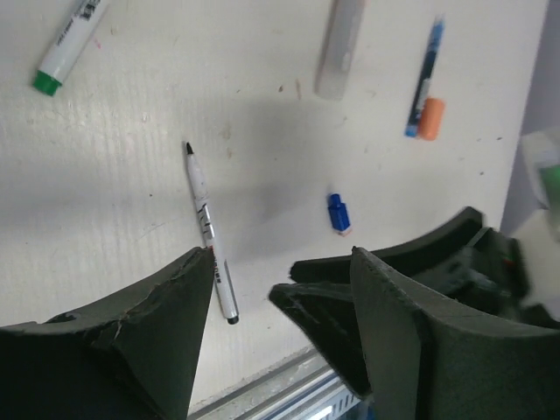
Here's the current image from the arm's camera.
Please give distance of the spot at pixel 125,315 from the spot at pixel 160,71.
(1) 15.5 cm
(2) 8.2 cm
Answer: 1
What's the 3D distance the spot at pixel 200,112 to the spot at pixel 300,57?
(1) 5.1 cm
(2) 3.0 cm
(3) 8.9 cm
Answer: 3
How far back from the lens is the spot at pixel 135,364?
(1) 2.3 cm
(2) 7.3 cm
(3) 5.0 cm
(4) 3.4 cm
Answer: 2
How far back from the lens is the spot at pixel 190,141?
(1) 20.8 cm
(2) 33.4 cm
Answer: 1
How far apart, point to point, are the spot at pixel 135,364 and the spot at pixel 190,141?
(1) 3.7 cm
(2) 15.7 cm
(3) 32.5 cm
(4) 7.6 cm
Answer: 2
So how far away from us is the spot at pixel 125,315 in this picture?
(1) 3.7 cm
(2) 7.5 cm
Answer: 2
Tell me the distance from the viewpoint to the spot at pixel 160,71.
(1) 18.8 cm
(2) 9.2 cm
(3) 38.4 cm
(4) 4.5 cm
Answer: 1
